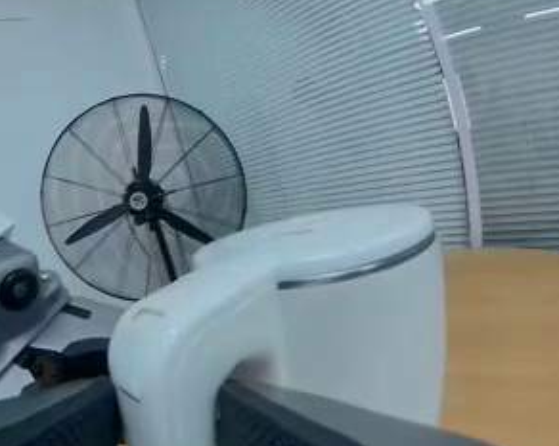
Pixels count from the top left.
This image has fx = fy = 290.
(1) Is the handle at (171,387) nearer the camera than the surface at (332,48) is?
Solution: yep
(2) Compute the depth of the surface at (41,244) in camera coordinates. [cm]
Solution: about 80.9 centimeters
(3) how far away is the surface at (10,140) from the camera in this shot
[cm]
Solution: about 73.4 centimeters
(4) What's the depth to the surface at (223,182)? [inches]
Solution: about 37.7 inches
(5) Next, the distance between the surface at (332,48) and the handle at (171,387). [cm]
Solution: about 92.5 centimeters
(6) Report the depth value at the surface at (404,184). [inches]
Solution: about 32.7 inches
